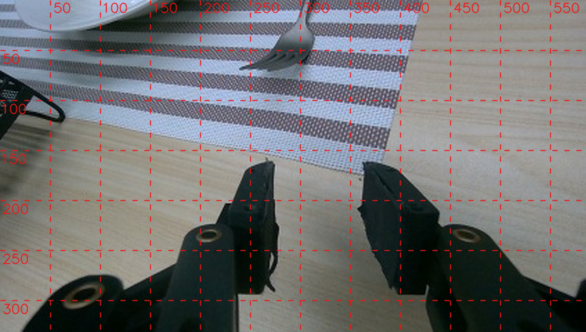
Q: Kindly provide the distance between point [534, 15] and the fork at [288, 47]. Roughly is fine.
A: The distance is about 13 cm.
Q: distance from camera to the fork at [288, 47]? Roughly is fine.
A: Maybe 18 cm.
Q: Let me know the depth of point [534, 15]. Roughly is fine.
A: The depth is 15 cm.
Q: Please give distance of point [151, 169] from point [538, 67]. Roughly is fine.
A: It's about 20 cm.
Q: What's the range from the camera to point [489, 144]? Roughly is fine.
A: That's 13 cm.
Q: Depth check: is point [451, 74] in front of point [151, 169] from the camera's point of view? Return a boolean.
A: true
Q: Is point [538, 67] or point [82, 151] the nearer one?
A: Point [538, 67] is nearer.
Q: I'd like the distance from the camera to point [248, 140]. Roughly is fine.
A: It's 16 cm away.
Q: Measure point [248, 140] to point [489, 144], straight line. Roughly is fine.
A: 11 cm
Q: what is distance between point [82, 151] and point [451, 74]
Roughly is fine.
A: Roughly 22 cm.
